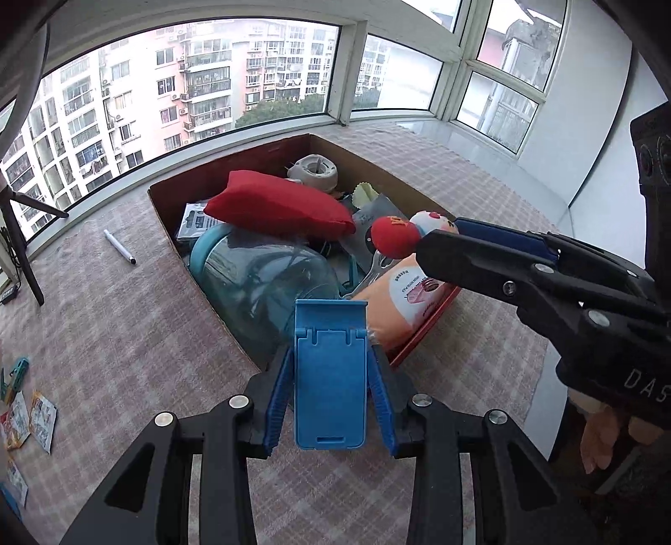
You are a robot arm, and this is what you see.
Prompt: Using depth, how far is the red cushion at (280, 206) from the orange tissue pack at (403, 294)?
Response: 11.0 centimeters or so.

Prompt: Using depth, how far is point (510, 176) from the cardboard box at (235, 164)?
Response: 89.7 centimeters or so.

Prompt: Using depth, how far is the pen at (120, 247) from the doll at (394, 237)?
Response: 36.4 centimeters or so.

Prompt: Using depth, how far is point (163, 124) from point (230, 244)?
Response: 43.3 centimeters or so.

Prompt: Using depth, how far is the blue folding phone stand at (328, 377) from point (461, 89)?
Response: 137.8 centimeters or so.

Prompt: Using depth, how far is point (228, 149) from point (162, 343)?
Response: 43.7 centimeters or so.

